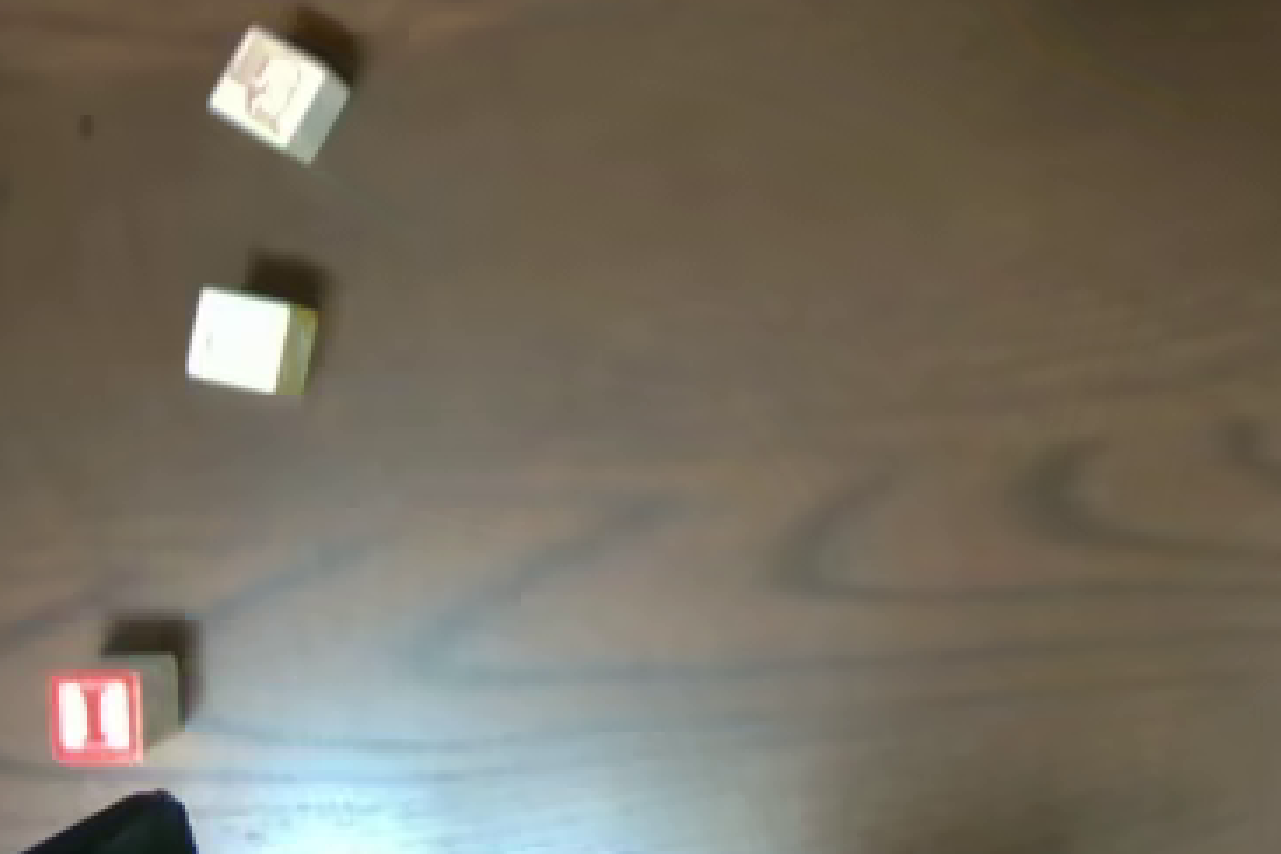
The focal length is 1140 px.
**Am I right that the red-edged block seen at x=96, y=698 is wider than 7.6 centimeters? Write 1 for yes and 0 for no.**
0

